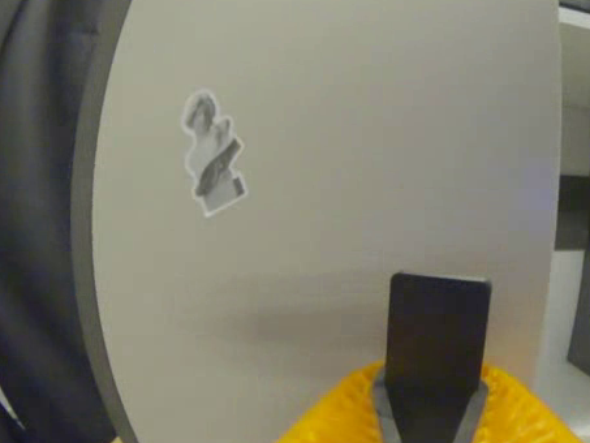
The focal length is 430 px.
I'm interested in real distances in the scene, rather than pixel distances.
Say how far point (472, 378) is from point (433, 64). Answer in a sentence.
The 3D distance between point (472, 378) and point (433, 64) comes to 14.2 cm.
What's the distance to point (530, 115) from the camera position? Answer in a sentence.
The z-distance from the camera to point (530, 115) is 15.5 cm.
how far is it point (511, 8) to point (491, 56)
Answer in a sentence.
Measured point to point, point (511, 8) and point (491, 56) are 3.3 cm apart.
closer one? point (472, 378) / point (491, 56)
Answer in a sentence.
Checking point (472, 378) against point (491, 56), the one with less depth is point (472, 378).
From this vantage point, how far off is point (433, 64)? Answer in a sentence.
From where the picture was taken, point (433, 64) is about 15.9 cm away.
Estimate, in the real 3D scene, the distance from point (476, 267) to point (486, 171). Answer in a sentence.
As the crow flies, point (476, 267) to point (486, 171) is 4.8 cm.
How far off is point (476, 267) from whoever took this picture? Answer in a sentence.
The distance from the camera to point (476, 267) comes out to 16.7 cm.
